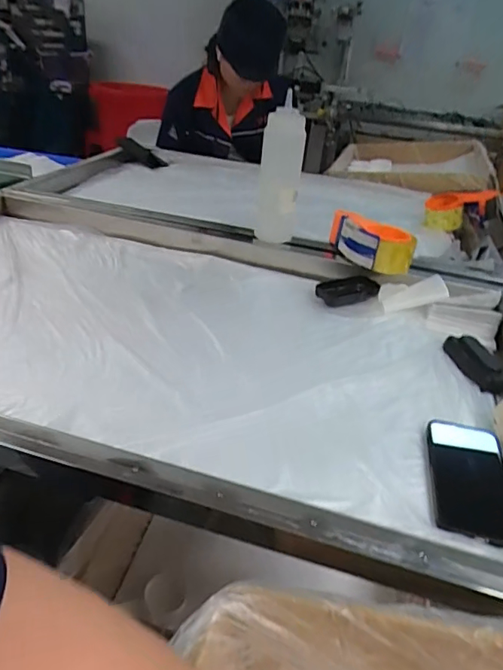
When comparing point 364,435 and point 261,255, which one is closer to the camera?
point 364,435

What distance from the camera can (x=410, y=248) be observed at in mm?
875

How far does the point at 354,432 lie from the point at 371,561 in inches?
7.00

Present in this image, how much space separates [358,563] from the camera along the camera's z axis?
1.264 feet

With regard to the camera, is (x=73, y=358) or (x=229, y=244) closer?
(x=73, y=358)

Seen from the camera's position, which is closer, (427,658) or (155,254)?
(427,658)

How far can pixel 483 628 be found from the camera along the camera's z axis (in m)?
0.28

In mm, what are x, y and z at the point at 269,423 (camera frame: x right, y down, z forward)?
(20, 96, 545)

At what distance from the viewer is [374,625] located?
0.959ft

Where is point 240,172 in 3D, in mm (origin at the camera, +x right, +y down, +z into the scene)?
(-33, -484, 1496)

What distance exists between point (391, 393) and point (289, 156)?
18.56 inches

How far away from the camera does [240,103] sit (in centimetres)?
170.7

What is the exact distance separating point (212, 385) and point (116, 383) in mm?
112

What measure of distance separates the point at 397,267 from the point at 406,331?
0.555ft

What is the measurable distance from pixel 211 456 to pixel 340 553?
0.519ft

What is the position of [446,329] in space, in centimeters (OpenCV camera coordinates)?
(30.8, -0.9, 78.8)

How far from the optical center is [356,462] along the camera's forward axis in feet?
1.67

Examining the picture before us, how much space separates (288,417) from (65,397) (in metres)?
0.25

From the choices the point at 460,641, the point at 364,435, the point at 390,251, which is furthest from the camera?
the point at 390,251

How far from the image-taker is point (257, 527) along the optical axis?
1.313ft

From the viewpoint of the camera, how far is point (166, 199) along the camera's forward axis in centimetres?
133.6

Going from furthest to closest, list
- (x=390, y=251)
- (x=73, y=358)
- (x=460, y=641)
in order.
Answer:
1. (x=390, y=251)
2. (x=73, y=358)
3. (x=460, y=641)

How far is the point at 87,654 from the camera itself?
0.18 m
